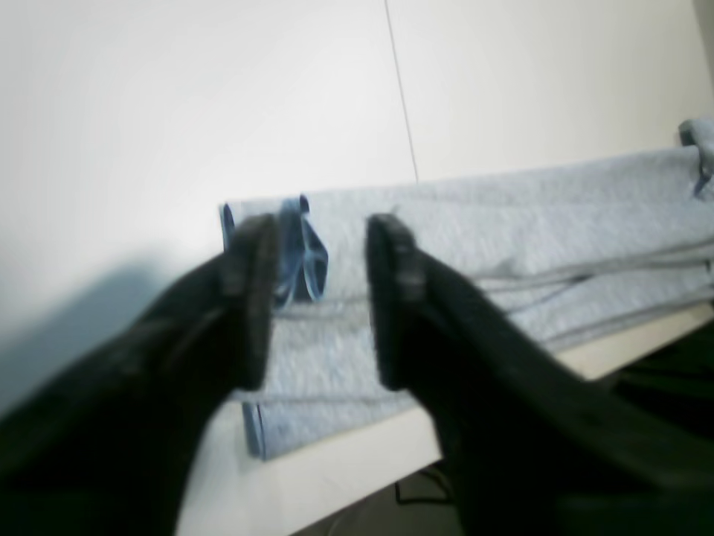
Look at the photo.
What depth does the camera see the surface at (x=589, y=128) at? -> approximately 345 millimetres
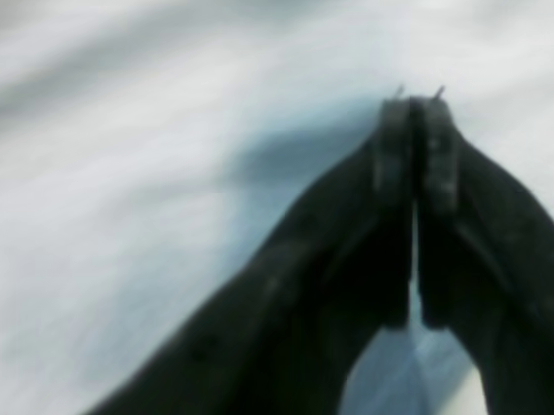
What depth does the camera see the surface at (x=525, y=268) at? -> approximately 67 millimetres
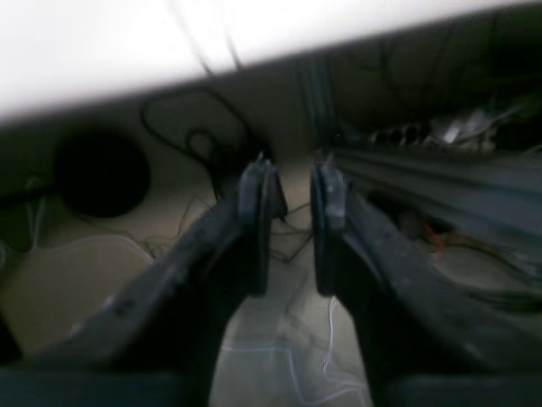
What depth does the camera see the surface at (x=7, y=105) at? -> approximately 110 millimetres
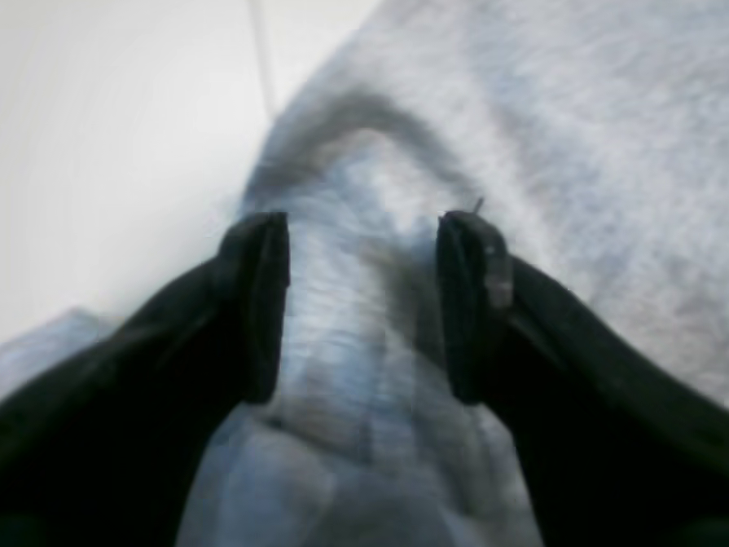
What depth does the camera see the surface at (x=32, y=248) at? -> approximately 131 millimetres
